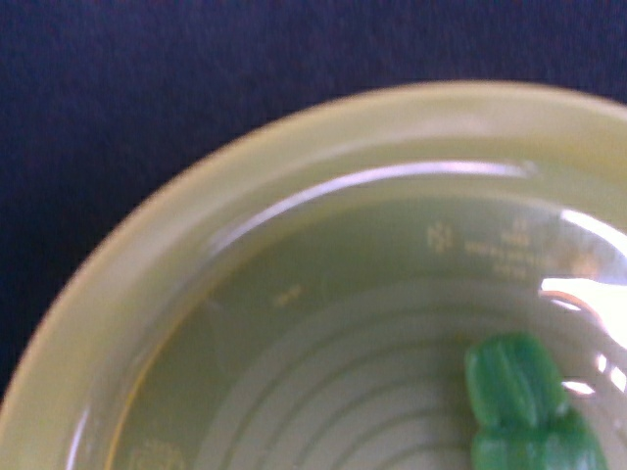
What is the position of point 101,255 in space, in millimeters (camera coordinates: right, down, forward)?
(-40, 4, 112)

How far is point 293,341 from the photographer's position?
13.0 cm

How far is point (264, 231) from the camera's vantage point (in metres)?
0.127

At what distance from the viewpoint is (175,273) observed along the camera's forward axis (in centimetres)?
12.4

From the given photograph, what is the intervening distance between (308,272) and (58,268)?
0.180 feet

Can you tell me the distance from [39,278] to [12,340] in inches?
0.59

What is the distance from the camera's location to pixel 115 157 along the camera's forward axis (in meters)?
0.131

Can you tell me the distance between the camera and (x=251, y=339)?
13.0cm

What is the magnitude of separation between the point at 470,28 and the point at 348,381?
0.081 m

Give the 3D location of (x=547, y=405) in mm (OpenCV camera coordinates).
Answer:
(43, 32, 113)

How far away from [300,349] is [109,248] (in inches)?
1.78

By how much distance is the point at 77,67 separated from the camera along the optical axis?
132 mm

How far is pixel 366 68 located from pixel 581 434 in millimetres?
84

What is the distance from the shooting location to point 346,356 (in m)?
0.129

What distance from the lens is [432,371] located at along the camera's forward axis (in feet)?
0.423

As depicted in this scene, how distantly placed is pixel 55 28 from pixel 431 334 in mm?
106

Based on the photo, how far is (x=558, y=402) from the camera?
11.3 cm

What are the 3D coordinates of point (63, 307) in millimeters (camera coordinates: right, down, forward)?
(-47, 13, 112)
